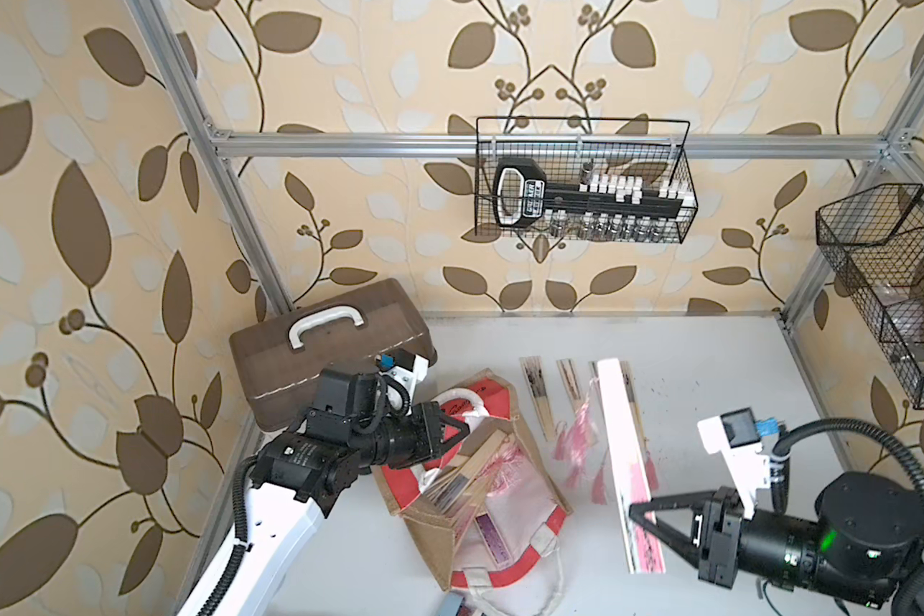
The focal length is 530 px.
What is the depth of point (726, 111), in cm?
89.8
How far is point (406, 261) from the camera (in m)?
1.147
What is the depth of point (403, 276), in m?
1.172
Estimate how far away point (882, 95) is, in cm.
88.0
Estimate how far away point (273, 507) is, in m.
0.479
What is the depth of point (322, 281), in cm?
119.5
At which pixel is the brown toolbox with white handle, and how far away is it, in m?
(284, 357), 0.895 m
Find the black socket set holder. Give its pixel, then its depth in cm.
(523, 197), 85.4 cm
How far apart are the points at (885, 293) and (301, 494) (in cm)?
88.3
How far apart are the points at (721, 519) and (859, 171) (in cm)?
87.5
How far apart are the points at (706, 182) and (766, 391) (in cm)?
43.7
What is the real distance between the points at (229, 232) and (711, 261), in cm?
99.7
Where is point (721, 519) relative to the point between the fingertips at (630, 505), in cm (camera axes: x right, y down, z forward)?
5.3, -1.2, -8.8
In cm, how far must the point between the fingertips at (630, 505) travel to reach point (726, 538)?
10.7
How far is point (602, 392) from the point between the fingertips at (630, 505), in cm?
11.5
